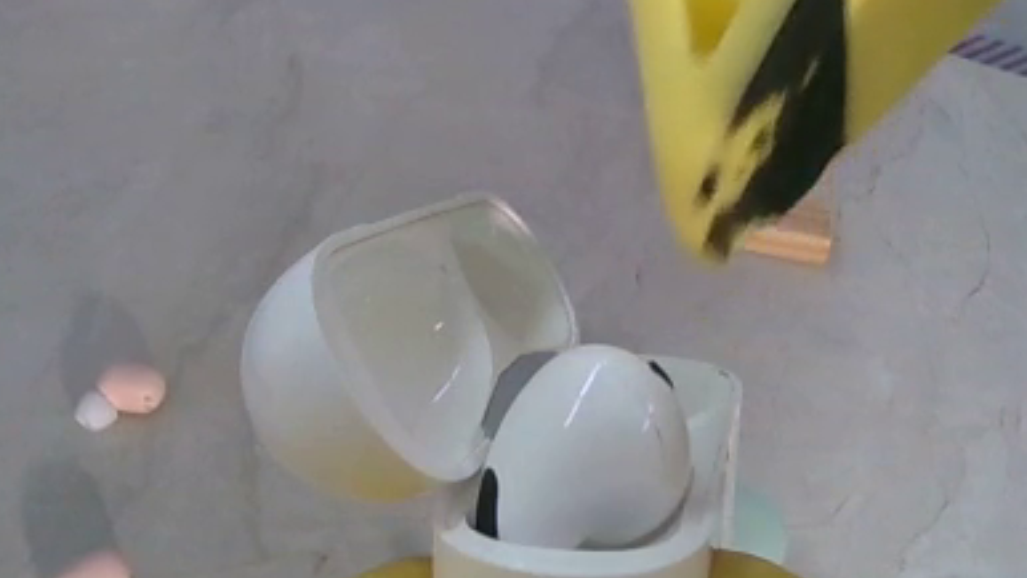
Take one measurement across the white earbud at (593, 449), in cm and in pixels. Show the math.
True size ≈ 1.5 cm
Edges: (493, 433), (692, 466)
Size in pixels = sqrt((692 - 493)^2 + (466 - 433)^2) = 202 px
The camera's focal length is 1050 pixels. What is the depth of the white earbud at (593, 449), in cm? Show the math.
Distance from the camera = focal length * true size / size in pixels = 1050 * 1.5 / 202 = 7.8 cm
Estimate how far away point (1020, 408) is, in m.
0.392
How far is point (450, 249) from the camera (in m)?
0.093
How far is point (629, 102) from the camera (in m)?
0.535
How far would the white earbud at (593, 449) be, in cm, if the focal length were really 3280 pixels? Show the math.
Distance from the camera = focal length * true size / size in pixels = 3280 * 1.5 / 202 = 24.4 cm
